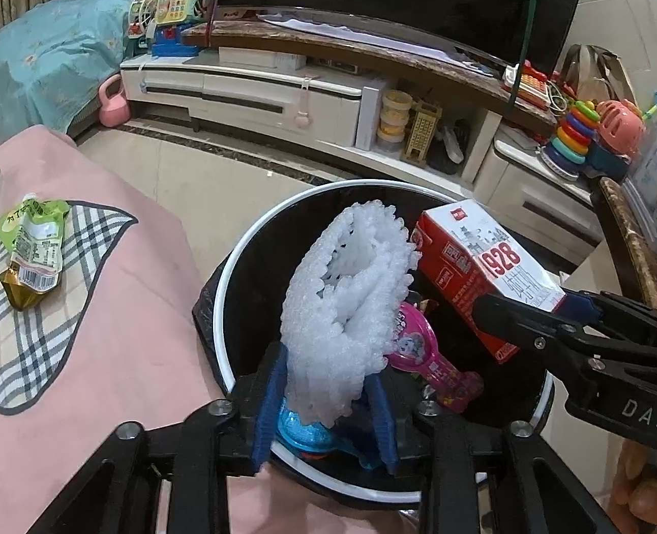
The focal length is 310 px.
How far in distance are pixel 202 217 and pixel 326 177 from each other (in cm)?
42.7

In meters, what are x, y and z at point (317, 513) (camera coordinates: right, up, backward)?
(-0.005, -0.117, -0.115)

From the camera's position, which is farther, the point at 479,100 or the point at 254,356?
the point at 479,100

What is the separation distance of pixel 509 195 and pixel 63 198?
99.6cm

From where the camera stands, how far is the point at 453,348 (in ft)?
0.749

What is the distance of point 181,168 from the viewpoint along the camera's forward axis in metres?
1.006

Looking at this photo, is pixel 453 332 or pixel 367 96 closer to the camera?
pixel 453 332

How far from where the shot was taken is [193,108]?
3.459 ft

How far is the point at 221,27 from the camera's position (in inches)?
32.16

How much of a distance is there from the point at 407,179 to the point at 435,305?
780 millimetres

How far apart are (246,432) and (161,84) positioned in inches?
55.16

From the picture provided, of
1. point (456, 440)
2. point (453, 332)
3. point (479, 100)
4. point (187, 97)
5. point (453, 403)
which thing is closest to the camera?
point (456, 440)

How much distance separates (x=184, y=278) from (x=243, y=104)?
3.167ft

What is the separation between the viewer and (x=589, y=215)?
69.8 centimetres

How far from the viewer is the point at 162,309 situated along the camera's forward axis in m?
0.171

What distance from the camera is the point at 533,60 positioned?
2.023 feet

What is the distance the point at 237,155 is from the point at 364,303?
1.098 m

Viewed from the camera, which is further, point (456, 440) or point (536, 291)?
point (536, 291)

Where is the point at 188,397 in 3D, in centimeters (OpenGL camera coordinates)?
(-7.2, -6.7, -14.0)

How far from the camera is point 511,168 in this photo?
0.753 metres

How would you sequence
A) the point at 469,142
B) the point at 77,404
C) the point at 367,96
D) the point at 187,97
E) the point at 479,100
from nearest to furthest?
the point at 77,404, the point at 479,100, the point at 367,96, the point at 469,142, the point at 187,97

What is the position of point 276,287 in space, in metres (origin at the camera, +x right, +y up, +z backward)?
(-0.034, -0.013, -0.208)

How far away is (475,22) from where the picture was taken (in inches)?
25.24
